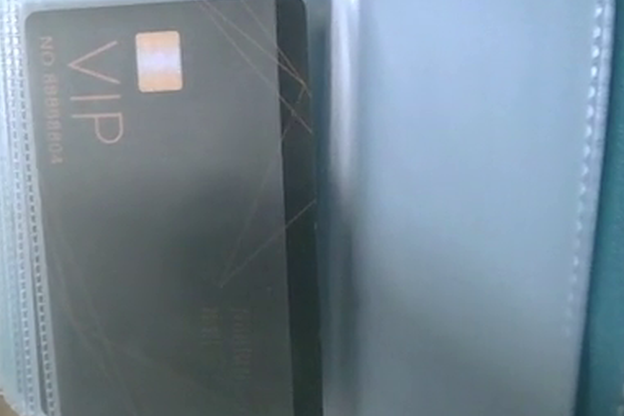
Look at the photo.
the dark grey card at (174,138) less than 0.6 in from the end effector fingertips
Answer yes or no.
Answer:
no
